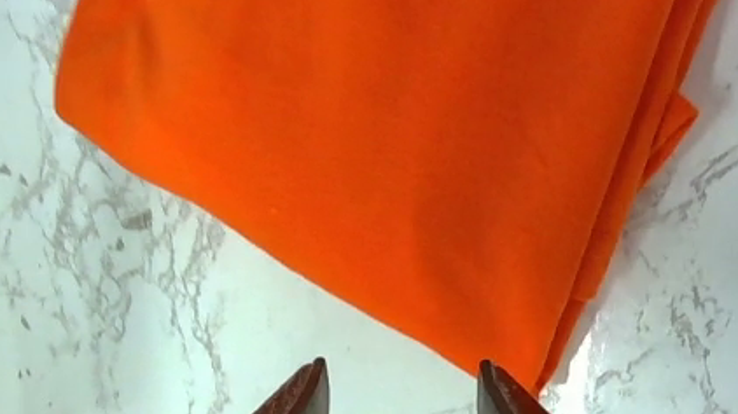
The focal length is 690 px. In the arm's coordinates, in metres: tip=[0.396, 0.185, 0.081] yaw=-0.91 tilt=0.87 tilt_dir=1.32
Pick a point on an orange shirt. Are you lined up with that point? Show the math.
Orange shirt: at (406, 70)
Where the gripper would land, going straight down: (510, 328)
Gap right in the image ≈ -0.026 m
Gap up in the image ≈ 0.069 m
Image right, in the arm's axes = (cos(yaw), sin(yaw)) = (cos(-0.91), sin(-0.91)) = (0.614, -0.790)
Image up, in the arm's axes = (-sin(yaw), cos(yaw)) = (0.790, 0.614)
Move = gap right * image right + gap up * image up = -0.026 * (0.614, -0.790) + 0.069 * (0.790, 0.614) = (0.039, 0.063) m
Target = tip + move = (0.396, 0.185) + (0.039, 0.063) = (0.435, 0.248) m
Distance to move = sqrt(0.039^2 + 0.063^2) = 0.074 m
Lined up (within 0.02 m)? 0.074 >= 0.02, so no
